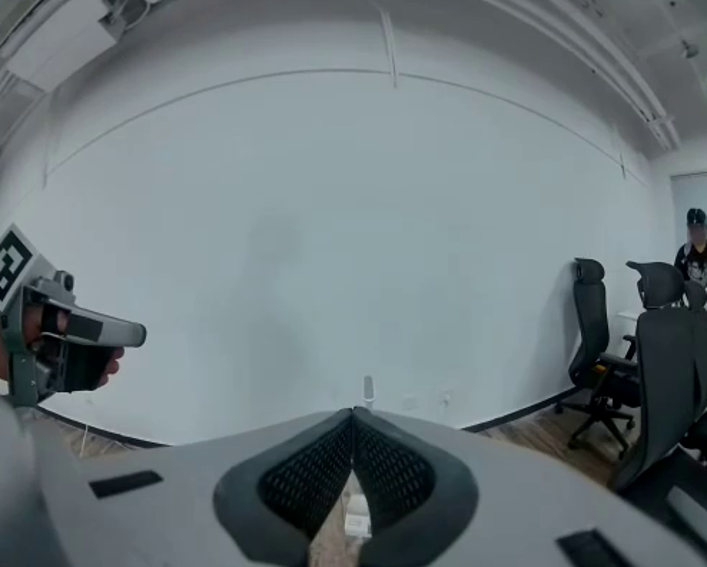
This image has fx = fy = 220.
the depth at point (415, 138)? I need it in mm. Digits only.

920

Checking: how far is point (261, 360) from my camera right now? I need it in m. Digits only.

0.933

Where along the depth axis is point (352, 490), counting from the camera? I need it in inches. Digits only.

30.8

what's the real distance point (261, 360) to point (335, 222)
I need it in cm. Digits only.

71.5

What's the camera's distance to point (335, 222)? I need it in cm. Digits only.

92.2

